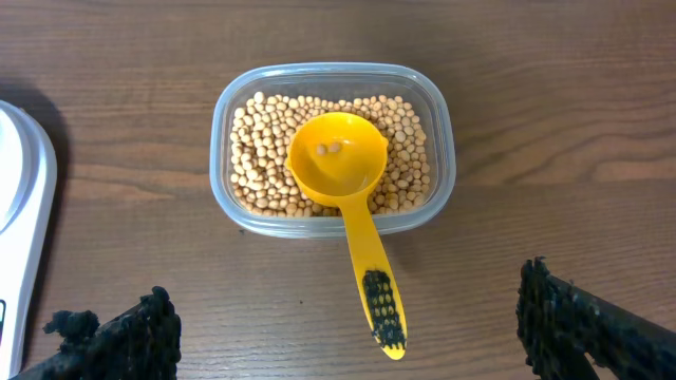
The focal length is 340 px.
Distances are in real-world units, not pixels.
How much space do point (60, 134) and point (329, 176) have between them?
0.814 feet

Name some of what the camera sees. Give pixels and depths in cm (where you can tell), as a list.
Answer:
- clear container (438,126)
- yellow scoop (338,158): 25.5 cm

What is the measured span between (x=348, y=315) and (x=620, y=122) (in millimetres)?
321

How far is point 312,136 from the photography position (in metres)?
0.24

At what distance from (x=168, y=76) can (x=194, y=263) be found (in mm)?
177

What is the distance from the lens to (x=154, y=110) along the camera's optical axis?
311 mm

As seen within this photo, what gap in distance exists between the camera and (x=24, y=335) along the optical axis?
255 mm

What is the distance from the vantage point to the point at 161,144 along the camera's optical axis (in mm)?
302

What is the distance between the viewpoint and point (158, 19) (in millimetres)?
337

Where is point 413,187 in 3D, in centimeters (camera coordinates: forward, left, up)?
(23.9, -5.5, 0.0)

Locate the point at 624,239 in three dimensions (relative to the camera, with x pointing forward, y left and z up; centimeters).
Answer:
(29.9, -25.6, -4.5)

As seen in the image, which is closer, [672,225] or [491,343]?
[491,343]

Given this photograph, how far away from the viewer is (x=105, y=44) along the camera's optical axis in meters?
0.33

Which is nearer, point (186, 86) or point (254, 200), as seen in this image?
point (254, 200)

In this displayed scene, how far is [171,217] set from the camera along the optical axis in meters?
0.29

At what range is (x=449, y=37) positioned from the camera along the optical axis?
0.35 metres

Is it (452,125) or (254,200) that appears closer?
(254,200)

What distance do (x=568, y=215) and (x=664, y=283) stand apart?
0.304 feet
